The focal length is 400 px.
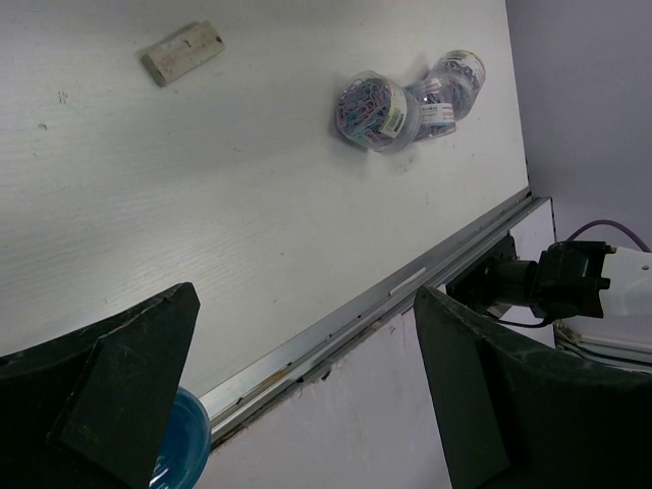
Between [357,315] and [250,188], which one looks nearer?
[250,188]

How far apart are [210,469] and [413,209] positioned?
0.316m

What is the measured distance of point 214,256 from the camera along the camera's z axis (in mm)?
281

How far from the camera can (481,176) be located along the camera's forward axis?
0.556 metres

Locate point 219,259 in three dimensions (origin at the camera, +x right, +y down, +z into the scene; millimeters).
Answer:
(-70, 8, 283)

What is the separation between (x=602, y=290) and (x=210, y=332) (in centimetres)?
40.8

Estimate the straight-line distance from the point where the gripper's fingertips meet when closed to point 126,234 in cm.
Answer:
14.6

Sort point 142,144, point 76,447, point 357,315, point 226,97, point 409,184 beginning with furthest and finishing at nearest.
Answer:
point 409,184, point 357,315, point 226,97, point 142,144, point 76,447

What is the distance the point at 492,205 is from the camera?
1.916 ft

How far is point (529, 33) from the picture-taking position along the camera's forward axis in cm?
65.3

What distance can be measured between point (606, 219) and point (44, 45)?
0.806 meters

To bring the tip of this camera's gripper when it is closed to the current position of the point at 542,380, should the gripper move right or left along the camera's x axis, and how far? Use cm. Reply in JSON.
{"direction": "right", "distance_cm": 4.2}

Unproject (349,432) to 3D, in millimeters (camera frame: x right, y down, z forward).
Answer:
(30, 174, 377)

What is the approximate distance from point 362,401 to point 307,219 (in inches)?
7.38

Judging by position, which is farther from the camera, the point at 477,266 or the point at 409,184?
the point at 477,266

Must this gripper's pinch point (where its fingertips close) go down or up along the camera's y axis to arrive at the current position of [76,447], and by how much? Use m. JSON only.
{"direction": "down", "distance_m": 0.023}

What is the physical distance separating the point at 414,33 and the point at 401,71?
55 millimetres

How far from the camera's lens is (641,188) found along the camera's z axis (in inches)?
25.10

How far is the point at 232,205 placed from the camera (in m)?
0.290

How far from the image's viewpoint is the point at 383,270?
411 mm

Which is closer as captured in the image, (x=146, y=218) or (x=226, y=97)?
(x=146, y=218)

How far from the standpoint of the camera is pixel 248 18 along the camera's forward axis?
0.296 metres

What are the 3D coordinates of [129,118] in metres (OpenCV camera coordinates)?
(-0.114, -0.079, 0.241)

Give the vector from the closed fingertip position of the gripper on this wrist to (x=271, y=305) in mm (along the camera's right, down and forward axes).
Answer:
(-32, 28, 166)

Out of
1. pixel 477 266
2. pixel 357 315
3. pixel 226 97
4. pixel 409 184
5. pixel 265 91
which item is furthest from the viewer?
pixel 477 266

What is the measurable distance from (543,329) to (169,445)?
0.738 meters

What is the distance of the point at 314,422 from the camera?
34.5 centimetres
